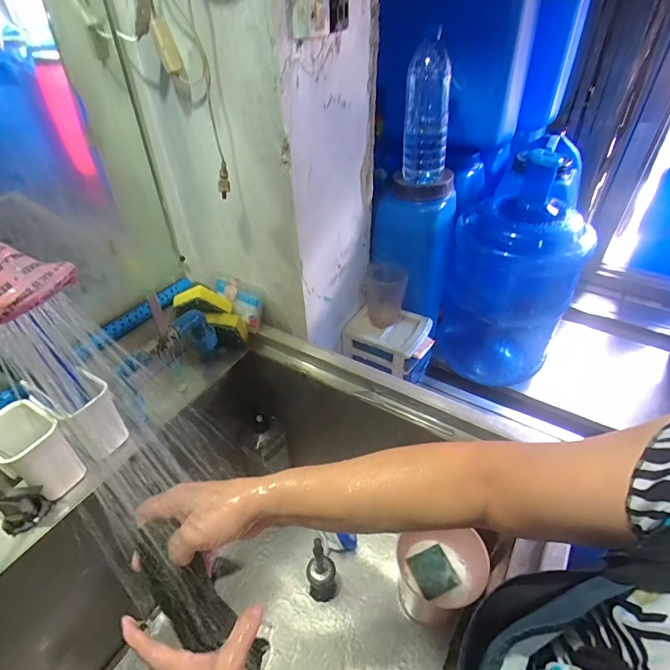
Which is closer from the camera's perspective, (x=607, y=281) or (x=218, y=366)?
(x=218, y=366)

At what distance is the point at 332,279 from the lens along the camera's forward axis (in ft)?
2.661

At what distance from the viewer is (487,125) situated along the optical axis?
95.1 cm

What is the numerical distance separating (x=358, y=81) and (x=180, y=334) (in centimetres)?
48.7

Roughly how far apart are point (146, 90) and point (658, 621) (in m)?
0.800

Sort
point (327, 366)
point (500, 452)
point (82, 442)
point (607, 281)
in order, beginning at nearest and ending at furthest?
point (500, 452), point (82, 442), point (327, 366), point (607, 281)

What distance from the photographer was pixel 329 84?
0.585m

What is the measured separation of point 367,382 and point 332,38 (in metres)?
0.504

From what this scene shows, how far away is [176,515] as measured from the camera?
14.78 inches

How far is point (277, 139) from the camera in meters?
0.553

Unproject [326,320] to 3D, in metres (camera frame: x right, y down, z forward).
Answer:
(-0.018, -0.029, 0.852)

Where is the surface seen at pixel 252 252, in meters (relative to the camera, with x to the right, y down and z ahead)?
(-0.145, -0.146, 0.733)

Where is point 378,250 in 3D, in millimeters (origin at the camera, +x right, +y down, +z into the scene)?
(98, -192, 942)

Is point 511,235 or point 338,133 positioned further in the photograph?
point 511,235

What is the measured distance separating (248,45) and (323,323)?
0.484 meters

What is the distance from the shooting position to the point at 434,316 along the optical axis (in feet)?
3.388

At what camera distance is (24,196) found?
53.7 centimetres

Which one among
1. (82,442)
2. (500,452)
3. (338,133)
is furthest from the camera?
(338,133)

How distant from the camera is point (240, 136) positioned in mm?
592

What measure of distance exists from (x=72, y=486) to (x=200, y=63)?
0.603m

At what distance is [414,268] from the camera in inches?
36.76

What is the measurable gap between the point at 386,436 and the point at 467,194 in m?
0.659

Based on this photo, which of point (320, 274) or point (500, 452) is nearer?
point (500, 452)
